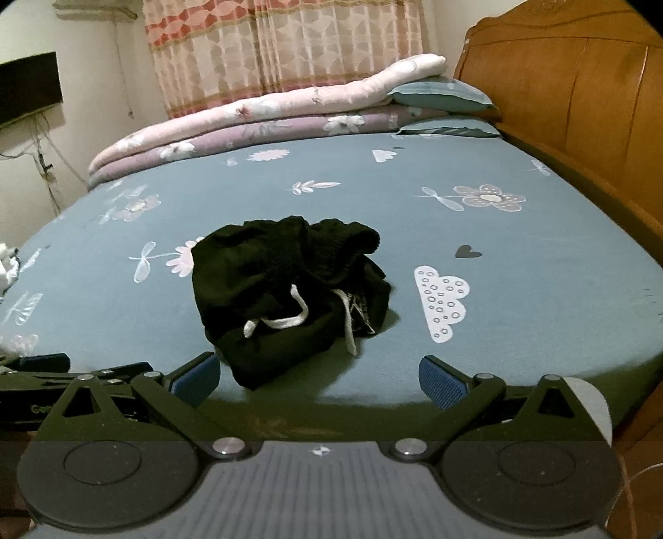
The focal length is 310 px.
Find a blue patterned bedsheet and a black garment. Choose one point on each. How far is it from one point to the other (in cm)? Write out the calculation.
Blue patterned bedsheet: pixel (546, 287), depth ≈ 33.6 cm
Black garment: pixel (247, 268), depth ≈ 30.3 cm
Gap in the image plane ≈ 37.5 cm
Depth gap = 33.6 - 30.3 = 3.3 cm
Distance = √(gap in the image plane² + depth gap²) = √(37.5² + 3.3²) = 37.6 cm
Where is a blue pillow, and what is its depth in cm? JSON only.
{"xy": [454, 96], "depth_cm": 90.2}
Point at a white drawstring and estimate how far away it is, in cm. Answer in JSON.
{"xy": [295, 321], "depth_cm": 28.1}
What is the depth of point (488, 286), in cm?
35.6
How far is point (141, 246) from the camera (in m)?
0.57
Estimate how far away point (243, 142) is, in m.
1.12
